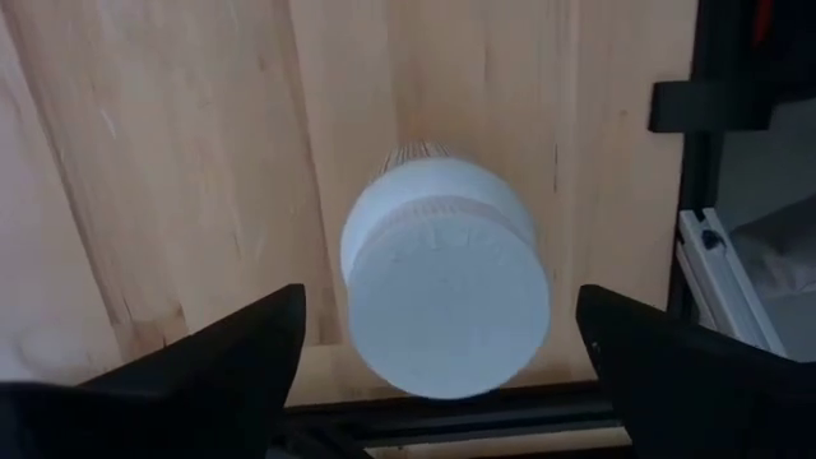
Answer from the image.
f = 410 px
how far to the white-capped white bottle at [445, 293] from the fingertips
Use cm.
1.2 centimetres
